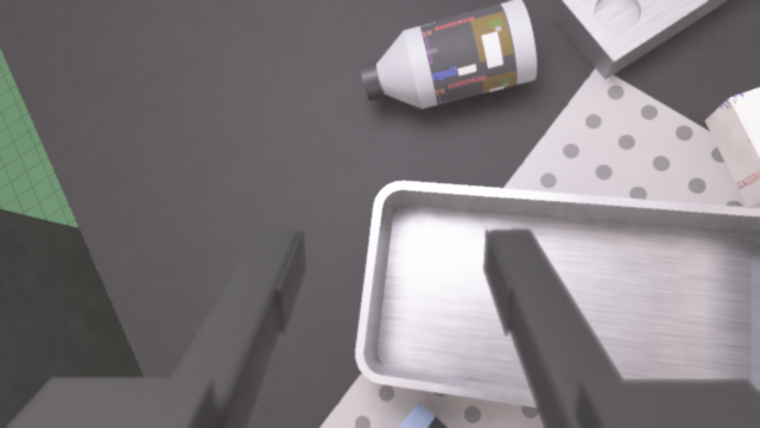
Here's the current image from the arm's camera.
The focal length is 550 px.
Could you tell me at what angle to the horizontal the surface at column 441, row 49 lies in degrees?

about 9 deg

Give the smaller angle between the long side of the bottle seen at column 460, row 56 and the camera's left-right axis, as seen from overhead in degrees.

about 11 deg

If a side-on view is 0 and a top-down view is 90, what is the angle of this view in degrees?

about 74 deg

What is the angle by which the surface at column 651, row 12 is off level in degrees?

about 0 deg

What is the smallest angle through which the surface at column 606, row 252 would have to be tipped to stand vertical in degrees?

about 90 deg

